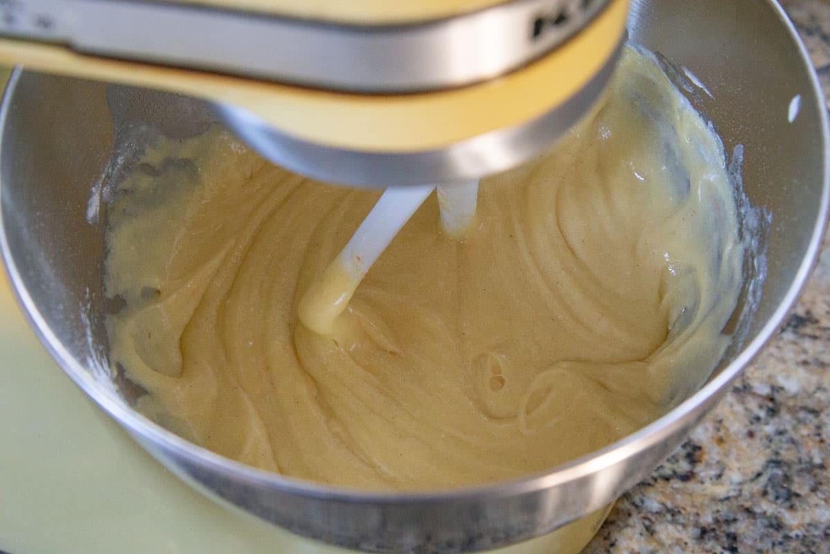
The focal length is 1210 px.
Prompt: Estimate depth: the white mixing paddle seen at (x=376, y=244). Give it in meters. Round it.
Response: Around 0.32 meters.

